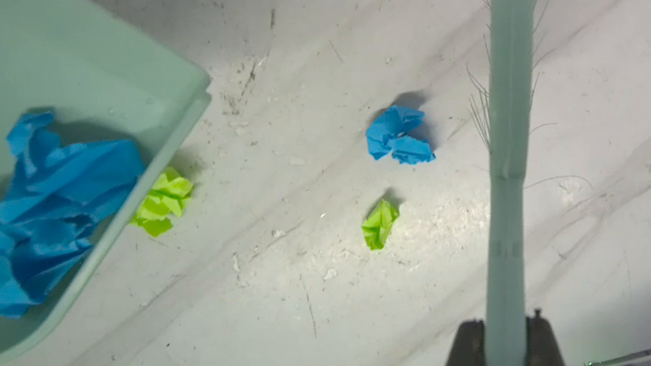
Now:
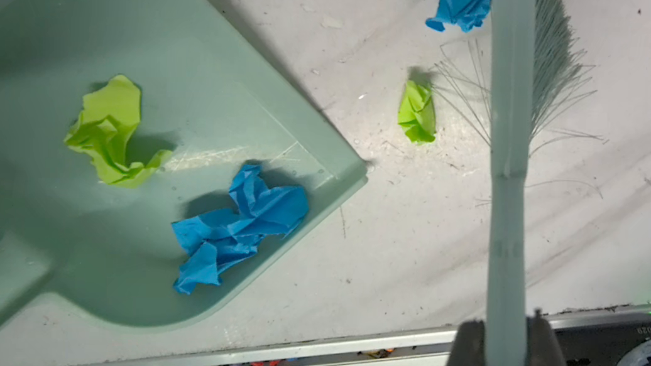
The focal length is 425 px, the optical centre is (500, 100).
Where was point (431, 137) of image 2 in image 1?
[381, 243]
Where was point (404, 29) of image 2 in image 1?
[353, 159]
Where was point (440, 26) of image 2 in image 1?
[379, 155]
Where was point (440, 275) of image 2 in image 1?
[400, 362]
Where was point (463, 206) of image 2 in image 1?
[413, 296]
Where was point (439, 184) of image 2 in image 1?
[391, 280]
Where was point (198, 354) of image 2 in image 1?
out of view
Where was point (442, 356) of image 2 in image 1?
out of view
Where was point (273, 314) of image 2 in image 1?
out of view
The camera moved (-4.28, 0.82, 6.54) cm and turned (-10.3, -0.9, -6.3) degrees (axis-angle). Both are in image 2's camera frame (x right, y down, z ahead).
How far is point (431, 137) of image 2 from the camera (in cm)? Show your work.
Same point in image 1: (381, 243)
Lens distortion: small, but non-square pixels can throw off triangulation
Depth ≈ 21.3 cm
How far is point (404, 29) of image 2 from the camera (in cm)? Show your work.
Same point in image 1: (353, 159)
Lens distortion: small
Without the rotation = (353, 159) rotated by (10.3, 0.9, 6.3) degrees = (360, 66)
Disparity in x = 360 - 404 = -44 px
Pixels from centre = 360 - 500 = -140 px
Depth = (focal length * move right - pixels from centre * move ahead) / disparity = (425 * (-4.28) - (-140) * 6.54) / (-44) = (-1819 - (-915.6)) / (-44) = -903.4 / (-44) = 20.5 cm
